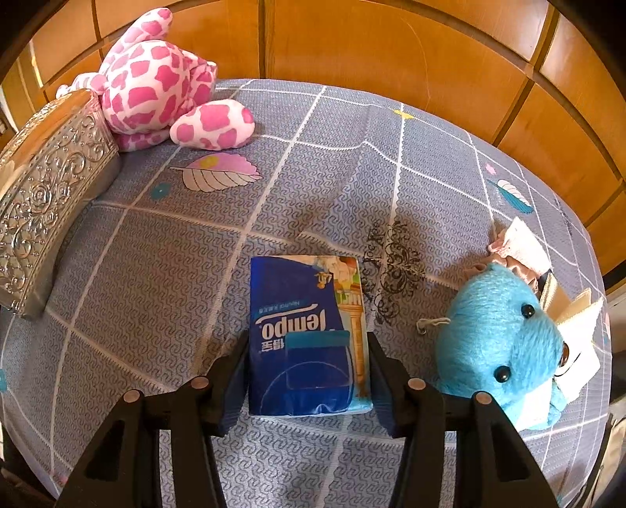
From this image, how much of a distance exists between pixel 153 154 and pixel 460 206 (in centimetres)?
29.0

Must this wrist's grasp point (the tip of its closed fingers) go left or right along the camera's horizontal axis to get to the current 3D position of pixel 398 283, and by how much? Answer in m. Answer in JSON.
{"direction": "right", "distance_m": 0.054}

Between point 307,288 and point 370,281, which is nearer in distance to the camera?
point 307,288

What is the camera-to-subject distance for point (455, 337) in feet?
0.31

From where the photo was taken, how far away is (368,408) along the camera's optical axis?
88mm

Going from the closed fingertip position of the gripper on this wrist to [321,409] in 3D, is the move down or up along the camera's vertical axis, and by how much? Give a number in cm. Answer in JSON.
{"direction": "down", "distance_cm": 1.9}

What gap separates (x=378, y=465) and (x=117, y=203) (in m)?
0.26

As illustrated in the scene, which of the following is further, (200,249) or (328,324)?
(200,249)

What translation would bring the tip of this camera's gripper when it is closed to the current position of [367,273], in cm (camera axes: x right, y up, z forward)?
(3.4, 3.5, 1.1)

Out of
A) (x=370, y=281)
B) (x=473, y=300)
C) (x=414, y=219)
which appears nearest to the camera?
(x=473, y=300)

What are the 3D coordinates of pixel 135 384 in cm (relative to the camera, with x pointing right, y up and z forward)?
(-9.7, -6.3, 9.8)

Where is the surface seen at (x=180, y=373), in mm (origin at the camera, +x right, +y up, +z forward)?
(-67, -54, 106)

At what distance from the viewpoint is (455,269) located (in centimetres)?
14.8

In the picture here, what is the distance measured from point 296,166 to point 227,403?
16.7 centimetres

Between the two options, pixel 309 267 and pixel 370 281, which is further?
pixel 370 281

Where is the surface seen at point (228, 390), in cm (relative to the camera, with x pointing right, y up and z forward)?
(-2.9, -4.3, 7.6)

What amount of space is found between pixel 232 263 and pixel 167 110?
146 mm

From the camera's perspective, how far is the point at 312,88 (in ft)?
0.81

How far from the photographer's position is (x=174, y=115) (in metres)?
0.15

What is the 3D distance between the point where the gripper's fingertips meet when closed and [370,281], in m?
0.05

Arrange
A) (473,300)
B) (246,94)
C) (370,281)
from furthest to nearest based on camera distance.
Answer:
(246,94), (370,281), (473,300)

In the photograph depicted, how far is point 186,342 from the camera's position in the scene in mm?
114

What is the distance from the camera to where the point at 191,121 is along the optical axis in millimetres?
148

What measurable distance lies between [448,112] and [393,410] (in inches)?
15.56

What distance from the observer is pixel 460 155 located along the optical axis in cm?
21.2

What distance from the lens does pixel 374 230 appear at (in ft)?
0.51

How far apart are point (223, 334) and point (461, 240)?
179mm
